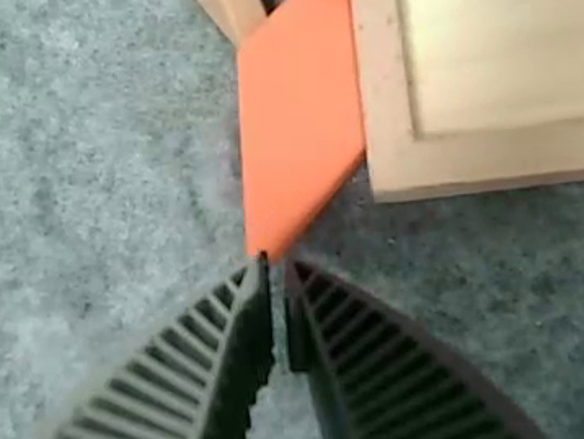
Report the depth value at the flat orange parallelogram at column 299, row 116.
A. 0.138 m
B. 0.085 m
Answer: A
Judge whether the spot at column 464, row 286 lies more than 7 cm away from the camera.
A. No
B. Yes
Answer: B
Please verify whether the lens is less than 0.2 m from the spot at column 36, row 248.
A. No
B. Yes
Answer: B
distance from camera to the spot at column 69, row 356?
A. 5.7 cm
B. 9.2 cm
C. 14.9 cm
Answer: C
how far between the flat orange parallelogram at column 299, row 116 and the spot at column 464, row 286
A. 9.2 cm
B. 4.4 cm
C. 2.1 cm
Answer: B
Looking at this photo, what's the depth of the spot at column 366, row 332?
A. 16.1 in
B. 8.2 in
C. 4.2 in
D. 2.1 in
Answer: C
